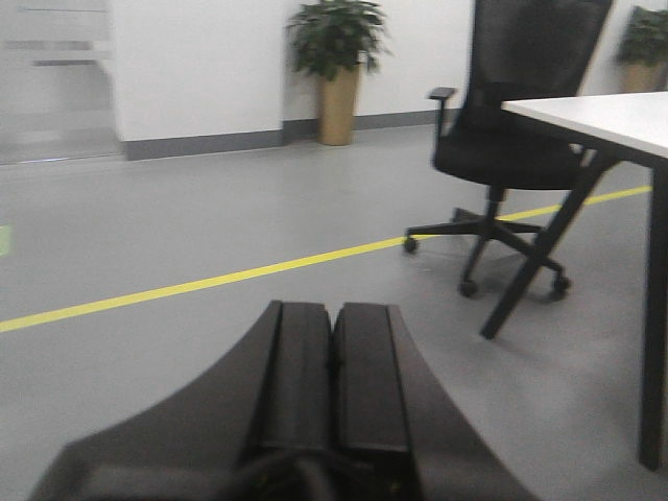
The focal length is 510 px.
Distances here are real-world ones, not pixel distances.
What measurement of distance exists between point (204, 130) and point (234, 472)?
3.429 m

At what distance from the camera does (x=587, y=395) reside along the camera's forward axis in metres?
1.381

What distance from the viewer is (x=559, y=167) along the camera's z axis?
1.594 meters

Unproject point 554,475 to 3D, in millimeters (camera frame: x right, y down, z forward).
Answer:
(504, 543, 1130)

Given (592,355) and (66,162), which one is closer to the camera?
(592,355)

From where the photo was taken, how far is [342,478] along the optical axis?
0.064m

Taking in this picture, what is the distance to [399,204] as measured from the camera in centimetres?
265.3

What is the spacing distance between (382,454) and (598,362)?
1.679m

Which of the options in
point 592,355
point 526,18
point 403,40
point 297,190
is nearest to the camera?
point 592,355

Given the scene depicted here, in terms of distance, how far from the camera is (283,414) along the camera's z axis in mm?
76

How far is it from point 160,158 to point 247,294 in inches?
72.06

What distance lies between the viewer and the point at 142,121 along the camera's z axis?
315.8 cm

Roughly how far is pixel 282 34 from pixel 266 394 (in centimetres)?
349.7

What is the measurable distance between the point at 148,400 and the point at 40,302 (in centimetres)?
67.2

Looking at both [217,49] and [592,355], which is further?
[217,49]

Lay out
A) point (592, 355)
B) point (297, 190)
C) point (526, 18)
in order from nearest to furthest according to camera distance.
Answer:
point (592, 355), point (526, 18), point (297, 190)

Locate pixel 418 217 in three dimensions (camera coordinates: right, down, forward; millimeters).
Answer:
(457, -45, 2482)

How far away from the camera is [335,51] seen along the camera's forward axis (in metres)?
3.384

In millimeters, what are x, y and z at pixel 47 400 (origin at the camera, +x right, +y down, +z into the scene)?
(-691, 435, 1295)

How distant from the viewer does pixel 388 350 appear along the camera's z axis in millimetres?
100

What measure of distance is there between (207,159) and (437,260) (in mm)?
1882

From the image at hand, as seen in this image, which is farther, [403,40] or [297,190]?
[403,40]

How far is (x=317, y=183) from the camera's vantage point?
115.58 inches
